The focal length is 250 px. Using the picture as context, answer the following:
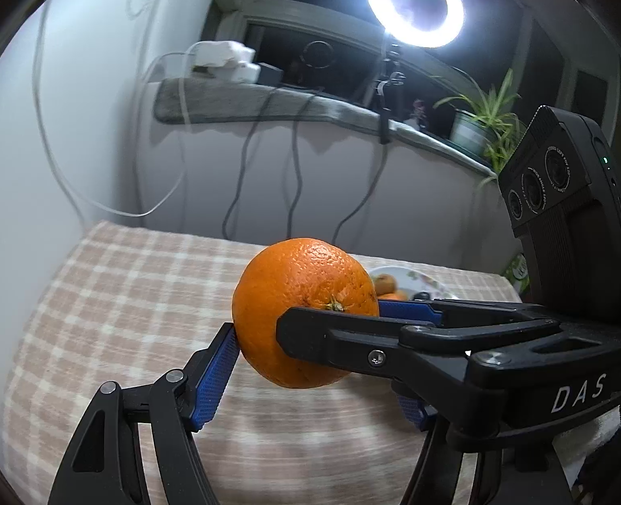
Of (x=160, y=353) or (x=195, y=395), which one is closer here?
(x=195, y=395)

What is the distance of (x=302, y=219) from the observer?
1.712ft

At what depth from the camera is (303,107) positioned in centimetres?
36.8

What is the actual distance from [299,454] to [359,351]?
0.460 feet

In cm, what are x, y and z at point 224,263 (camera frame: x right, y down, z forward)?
(-10.0, 1.2, 27.8)

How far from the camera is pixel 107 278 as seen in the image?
8.15 inches

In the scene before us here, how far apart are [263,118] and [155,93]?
0.207 metres

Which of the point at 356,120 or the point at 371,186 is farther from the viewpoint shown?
the point at 371,186

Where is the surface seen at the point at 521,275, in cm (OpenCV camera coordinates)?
(79.1, 7.6, 67.6)

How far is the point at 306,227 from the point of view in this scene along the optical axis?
21.09 inches

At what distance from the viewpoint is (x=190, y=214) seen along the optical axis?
0.471 m

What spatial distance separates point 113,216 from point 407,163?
577 mm

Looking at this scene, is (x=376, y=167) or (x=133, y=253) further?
(x=376, y=167)

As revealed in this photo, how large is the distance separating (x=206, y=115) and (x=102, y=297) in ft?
1.065

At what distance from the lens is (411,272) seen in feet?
1.016

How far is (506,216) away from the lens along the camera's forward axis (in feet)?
1.935

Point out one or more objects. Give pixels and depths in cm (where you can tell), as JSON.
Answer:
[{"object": "potted plant", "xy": [476, 126], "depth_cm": 47.1}, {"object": "large orange", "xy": [288, 278], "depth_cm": 10.2}, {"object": "checked tablecloth", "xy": [125, 299], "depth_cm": 19.9}, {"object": "ring light", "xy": [416, 17]}, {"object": "flowered plate", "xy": [431, 286], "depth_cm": 30.4}, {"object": "ledge", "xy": [274, 101], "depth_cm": 35.7}]

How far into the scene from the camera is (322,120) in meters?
0.379
